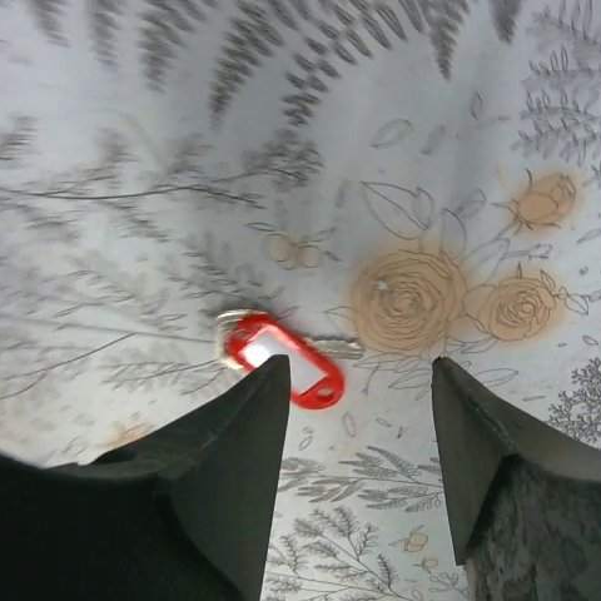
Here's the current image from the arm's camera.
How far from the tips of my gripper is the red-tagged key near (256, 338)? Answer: 4.3 cm.
